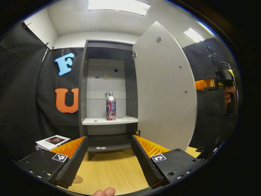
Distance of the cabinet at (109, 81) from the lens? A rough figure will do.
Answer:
74 cm.
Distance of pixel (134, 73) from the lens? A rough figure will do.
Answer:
59 cm.
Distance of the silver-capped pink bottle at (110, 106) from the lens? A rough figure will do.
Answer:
51 cm.
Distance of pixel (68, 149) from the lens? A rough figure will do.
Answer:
7 cm.
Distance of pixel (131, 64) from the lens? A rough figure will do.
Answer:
64 cm.
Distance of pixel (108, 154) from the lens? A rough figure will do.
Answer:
52 cm.
